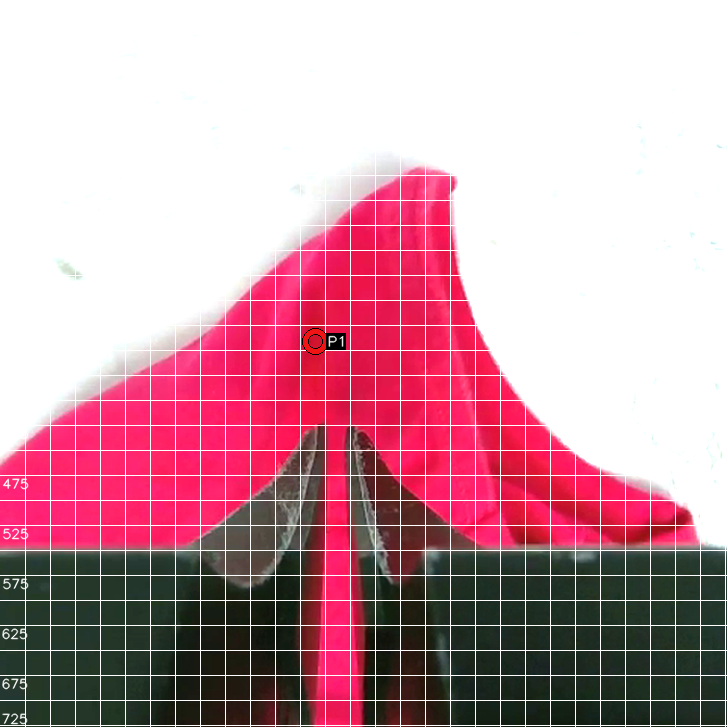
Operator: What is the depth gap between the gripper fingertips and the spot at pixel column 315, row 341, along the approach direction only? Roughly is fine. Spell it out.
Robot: Four centimetres
